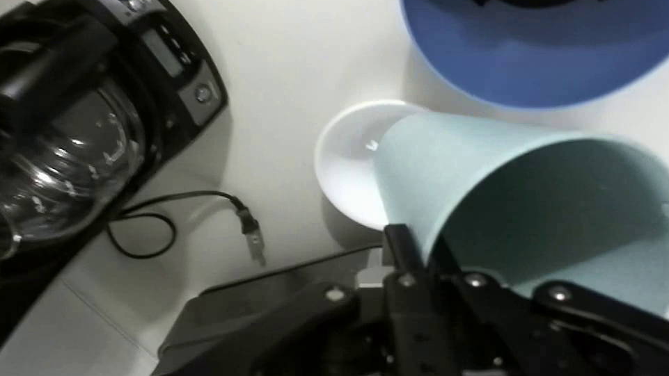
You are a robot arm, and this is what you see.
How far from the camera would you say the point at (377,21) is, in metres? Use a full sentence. Measured from the camera, the point at (377,21) is 0.393 m away.
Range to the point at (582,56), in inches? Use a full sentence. Relative to the camera, the point at (582,56) sits at a depth of 13.5 in.
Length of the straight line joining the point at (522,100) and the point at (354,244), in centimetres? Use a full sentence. The actual distance between the point at (522,100) and the point at (354,244) is close to 25.5 cm.
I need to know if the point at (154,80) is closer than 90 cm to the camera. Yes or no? Yes.
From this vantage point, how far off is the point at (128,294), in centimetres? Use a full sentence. The point at (128,294) sits 70.2 cm from the camera.
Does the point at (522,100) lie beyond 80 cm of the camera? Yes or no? No.
